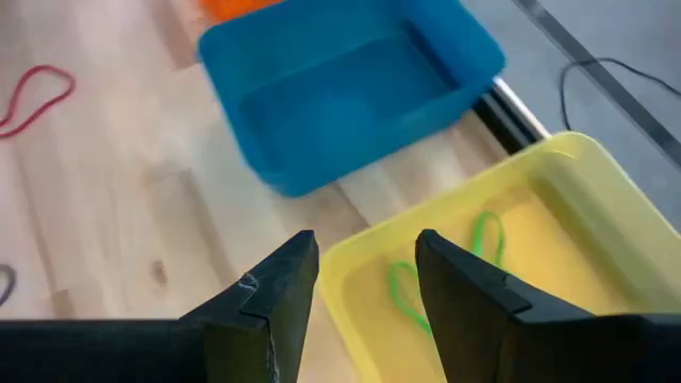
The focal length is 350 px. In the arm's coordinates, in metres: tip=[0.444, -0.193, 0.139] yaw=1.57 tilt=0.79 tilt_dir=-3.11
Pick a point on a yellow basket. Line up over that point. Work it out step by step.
Yellow basket: pixel (553, 245)
Spot straight below the gripper: (361, 301)
Offset right in the picture ≈ 0.137 m
Offset up in the picture ≈ 0.037 m
Picture right, in the arm's axes = (cos(yaw), sin(yaw)) = (cos(1.57), sin(1.57)) = (0.001, 1.000)
Picture up, in the arm's axes = (-sin(yaw), cos(yaw)) = (-1.000, 0.001)
Move = offset right × picture right + offset up × picture up = 0.137 × (0.001, 1.000) + 0.037 × (-1.000, 0.001) = (-0.037, 0.137) m
New position = tip + move = (0.444, -0.193) + (-0.037, 0.137) = (0.407, -0.056) m
Length of the move = √((-0.037)² + 0.137²) = 0.142 m
Already lined up (within 0.02 m)? 0.142 ≥ 0.02, so no
